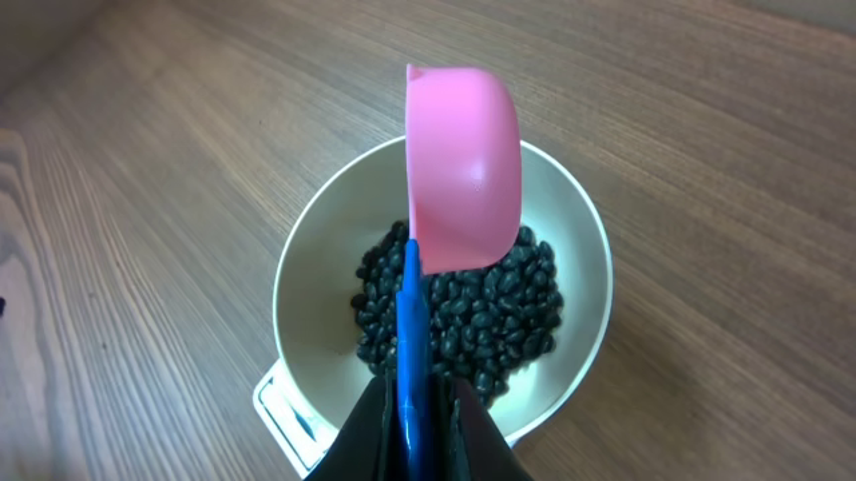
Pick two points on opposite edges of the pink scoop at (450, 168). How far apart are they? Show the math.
Real size ≈ 3.4 cm
Opposite edges: (408, 170), (520, 166)
Size in pixels = √((520 − 408)² + (170 − 166)²) = 112 px
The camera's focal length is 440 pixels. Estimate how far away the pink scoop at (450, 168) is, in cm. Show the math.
Depth = focal length × real size / size in pixels = 440 × 3.4 / 112 = 13.4 cm
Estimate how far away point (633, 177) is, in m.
0.305
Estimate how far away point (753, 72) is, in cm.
31.0
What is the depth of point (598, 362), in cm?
26.4
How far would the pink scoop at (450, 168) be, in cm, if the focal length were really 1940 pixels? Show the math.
Depth = focal length × real size / size in pixels = 1940 × 3.4 / 112 = 58.9 cm
